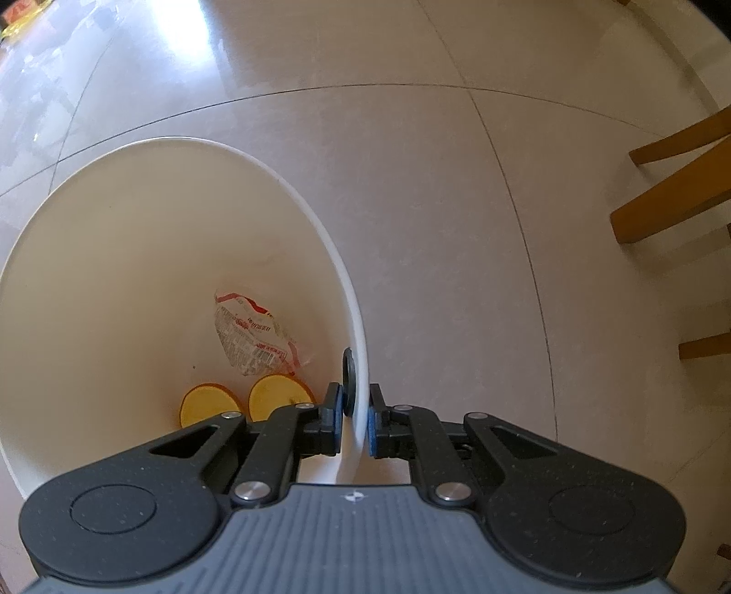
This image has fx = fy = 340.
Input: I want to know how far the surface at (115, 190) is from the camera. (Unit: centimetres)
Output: 15.1 cm
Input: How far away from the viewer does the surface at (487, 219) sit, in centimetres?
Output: 44.1 cm
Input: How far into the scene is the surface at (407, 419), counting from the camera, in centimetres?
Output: 9.8 cm
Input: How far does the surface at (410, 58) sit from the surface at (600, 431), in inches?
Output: 27.5 in
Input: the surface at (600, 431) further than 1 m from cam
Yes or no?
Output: No
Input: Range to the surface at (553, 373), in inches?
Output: 16.5 in
